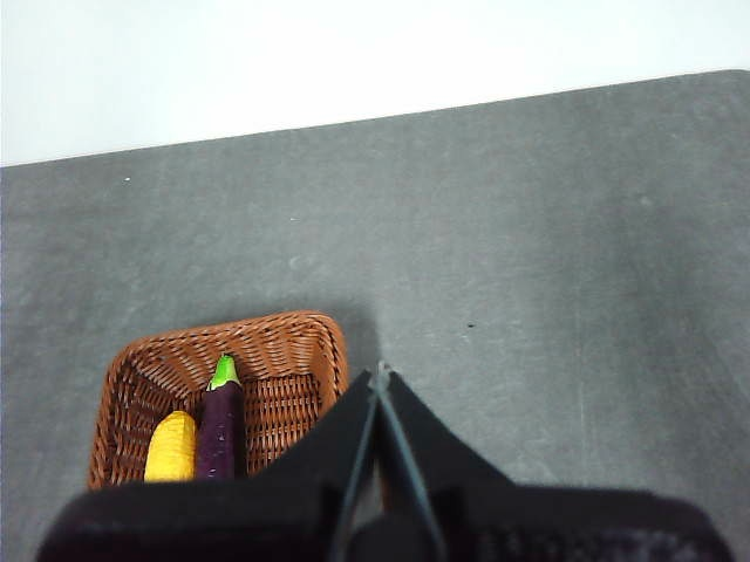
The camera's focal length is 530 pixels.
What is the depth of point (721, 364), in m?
0.43
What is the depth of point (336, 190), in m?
0.58
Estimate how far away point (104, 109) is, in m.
0.59
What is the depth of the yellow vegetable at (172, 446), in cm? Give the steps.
Actual size ≈ 3.5 cm
Edges: (149, 445), (194, 448)
Size in the image = sqrt((194 - 149)^2 + (448 - 445)^2) = 45 px
Distance = focal length * actual size / size in the image = 530 * 3.5 / 45 = 41.2 cm
